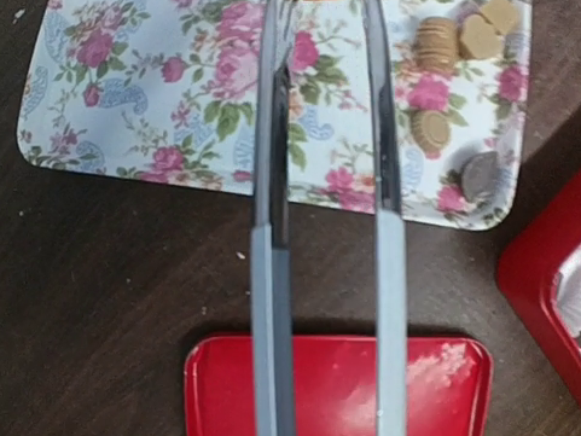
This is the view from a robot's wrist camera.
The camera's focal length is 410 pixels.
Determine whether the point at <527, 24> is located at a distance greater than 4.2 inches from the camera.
Yes.
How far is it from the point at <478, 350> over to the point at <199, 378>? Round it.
17 centimetres.
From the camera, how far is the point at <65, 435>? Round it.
24 centimetres.
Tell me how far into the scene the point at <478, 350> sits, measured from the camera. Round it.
22 centimetres.
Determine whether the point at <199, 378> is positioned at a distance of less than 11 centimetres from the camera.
No.
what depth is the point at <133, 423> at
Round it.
23 centimetres.
